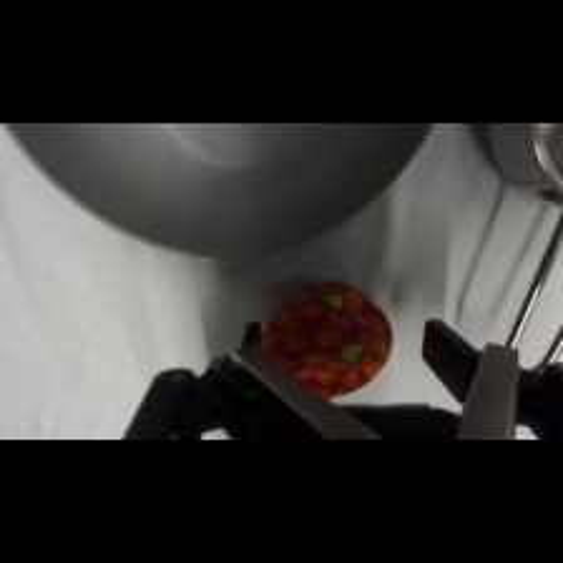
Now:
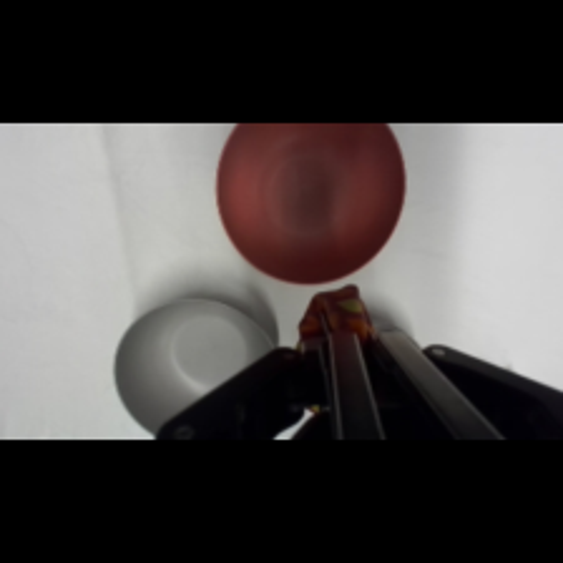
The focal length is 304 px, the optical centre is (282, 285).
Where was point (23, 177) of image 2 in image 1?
out of view
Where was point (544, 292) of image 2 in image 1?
out of view
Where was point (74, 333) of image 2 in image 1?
out of view
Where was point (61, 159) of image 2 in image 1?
out of view
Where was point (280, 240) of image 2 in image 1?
out of view
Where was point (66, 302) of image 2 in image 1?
out of view
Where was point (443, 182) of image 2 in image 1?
out of view
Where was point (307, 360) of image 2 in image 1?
on the gripper
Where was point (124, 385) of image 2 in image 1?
out of view
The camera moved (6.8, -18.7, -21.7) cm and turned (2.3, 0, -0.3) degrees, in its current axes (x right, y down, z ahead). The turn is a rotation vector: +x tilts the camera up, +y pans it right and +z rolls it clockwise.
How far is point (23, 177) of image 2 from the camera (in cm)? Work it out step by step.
Same point in image 1: out of view, so can't triangulate
Estimated depth ≈ 33.1 cm
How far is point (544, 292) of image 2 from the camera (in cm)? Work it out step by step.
Same point in image 1: out of view, so can't triangulate
Estimated depth ≈ 36.9 cm
